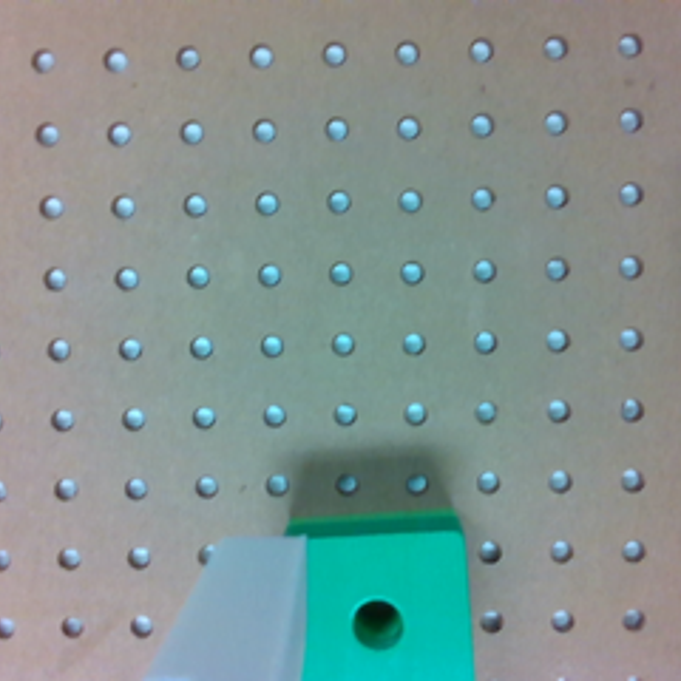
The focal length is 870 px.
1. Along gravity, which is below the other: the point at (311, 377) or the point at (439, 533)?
It's the point at (311, 377).
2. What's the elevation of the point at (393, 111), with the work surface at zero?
Its height is 0.0 centimetres.
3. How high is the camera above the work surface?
It's 29.9 centimetres up.
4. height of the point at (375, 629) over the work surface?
Its height is 1.7 centimetres.
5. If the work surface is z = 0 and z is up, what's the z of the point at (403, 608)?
It's 3.0 centimetres up.
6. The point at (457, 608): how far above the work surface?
It's 3.0 centimetres up.
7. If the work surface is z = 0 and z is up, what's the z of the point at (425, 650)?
It's 2.9 centimetres up.
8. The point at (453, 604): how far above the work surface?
Its height is 3.0 centimetres.
